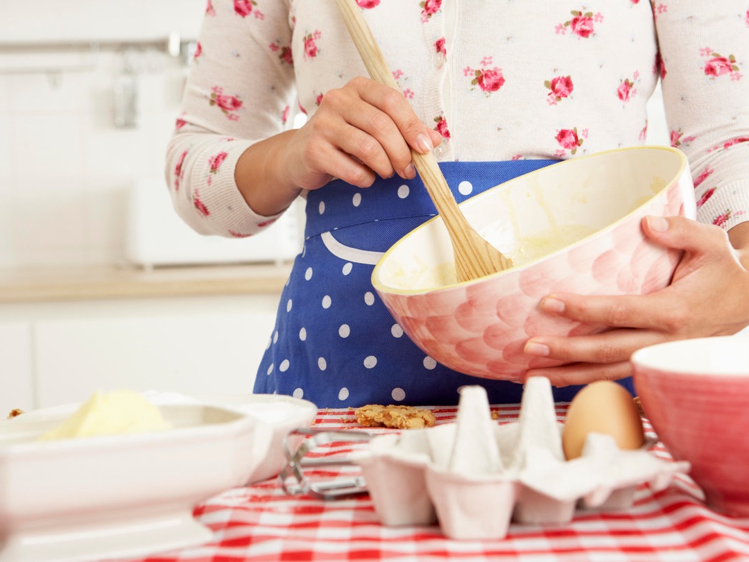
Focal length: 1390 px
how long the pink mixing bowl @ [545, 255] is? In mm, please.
About 230 millimetres

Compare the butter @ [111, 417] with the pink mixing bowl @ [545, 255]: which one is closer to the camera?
The butter

